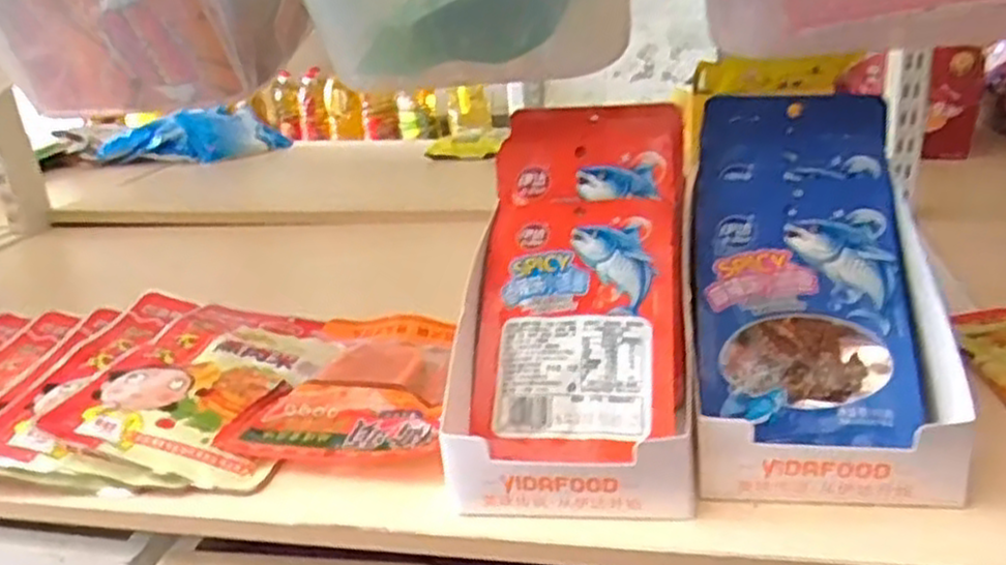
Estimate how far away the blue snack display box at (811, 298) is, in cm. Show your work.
Opposite edges: (829, 96), (829, 503)
Real span ≈ 22.9 cm
Span in pixels = 503 - 96 = 407 px
Focal length ≈ 780 px
Distance from the camera = focal length × real span / span in pixels = 780 × 22.9 / 407 = 43.9 cm
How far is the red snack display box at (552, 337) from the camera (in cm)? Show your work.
Opposite edges: (555, 109), (570, 518)
Real span ≈ 23.8 cm
Span in pixels = √((570 - 555)² + (518 - 109)²) = 409 px
Distance from the camera = focal length × real span / span in pixels = 780 × 23.8 / 409 = 45.4 cm
